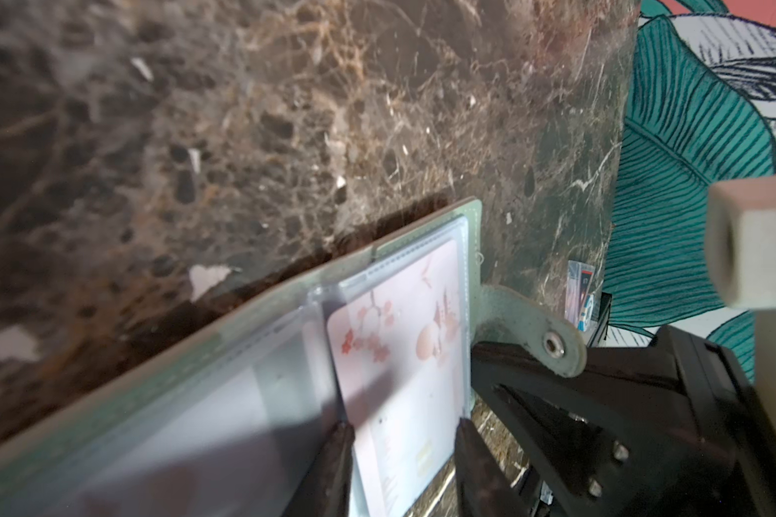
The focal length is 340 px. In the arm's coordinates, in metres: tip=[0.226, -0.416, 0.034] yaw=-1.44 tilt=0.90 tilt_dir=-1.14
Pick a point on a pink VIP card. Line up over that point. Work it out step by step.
Pink VIP card: at (397, 332)
Going straight down, the gripper lands at: (369, 421)
Offset right in the picture ≈ 0.012 m
Offset up in the picture ≈ 0.023 m
Picture right, in the arm's axes = (cos(yaw), sin(yaw)) = (cos(-1.44), sin(-1.44)) = (0.130, -0.991)
Picture up, in the arm's axes = (-sin(yaw), cos(yaw)) = (0.991, 0.130)
Move = offset right * picture right + offset up * picture up = 0.012 * (0.130, -0.991) + 0.023 * (0.991, 0.130) = (0.024, -0.009) m
Target = tip + move = (0.226, -0.416) + (0.024, -0.009) = (0.250, -0.425) m
Distance to move = sqrt(0.024^2 + (-0.009)^2) = 0.026 m
Lined up before moving (within 0.02 m)? 0.026 >= 0.02, so no
